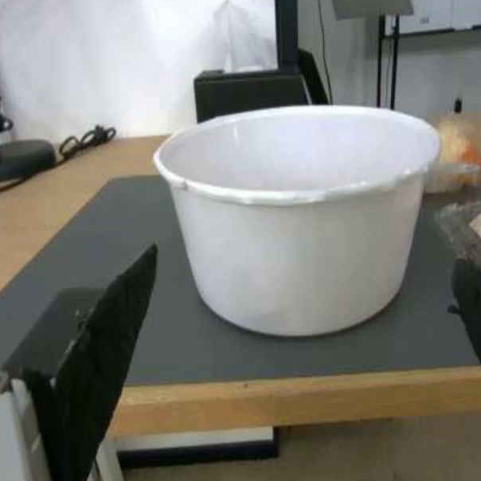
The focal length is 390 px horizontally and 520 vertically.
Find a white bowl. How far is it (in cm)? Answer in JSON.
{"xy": [296, 200], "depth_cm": 23.1}
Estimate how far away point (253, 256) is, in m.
0.26
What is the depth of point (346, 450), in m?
1.19
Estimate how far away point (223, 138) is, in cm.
40.8
